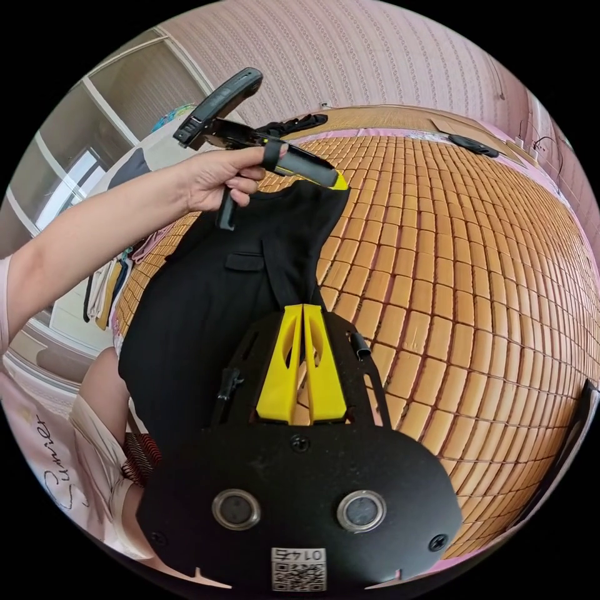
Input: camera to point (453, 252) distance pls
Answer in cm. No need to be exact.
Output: I'd say 16 centimeters.
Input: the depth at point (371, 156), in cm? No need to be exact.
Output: 31 centimeters, roughly.
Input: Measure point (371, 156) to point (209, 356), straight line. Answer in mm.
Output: It comes to 528 millimeters.
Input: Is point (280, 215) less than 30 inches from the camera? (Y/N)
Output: Y
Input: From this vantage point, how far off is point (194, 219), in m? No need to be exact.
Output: Somewhere near 0.48 meters.
